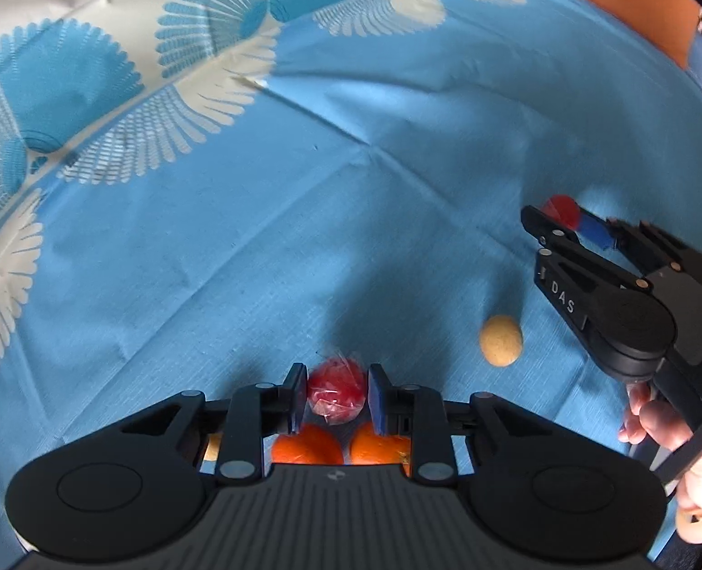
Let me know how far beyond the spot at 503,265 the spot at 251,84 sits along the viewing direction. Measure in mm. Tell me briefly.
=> 72 millimeters.
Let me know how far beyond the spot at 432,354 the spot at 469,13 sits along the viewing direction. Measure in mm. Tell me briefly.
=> 173 millimeters.
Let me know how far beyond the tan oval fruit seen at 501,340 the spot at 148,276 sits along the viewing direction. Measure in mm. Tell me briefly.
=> 32 millimeters.
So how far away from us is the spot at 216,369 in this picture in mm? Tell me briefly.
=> 173 millimeters.
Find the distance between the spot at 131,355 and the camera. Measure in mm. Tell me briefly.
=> Approximately 175 millimeters.
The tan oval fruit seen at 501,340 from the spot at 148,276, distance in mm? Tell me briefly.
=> Around 218 millimeters, point to point.
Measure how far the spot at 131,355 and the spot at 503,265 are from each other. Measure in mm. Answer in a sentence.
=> They're about 239 millimeters apart.
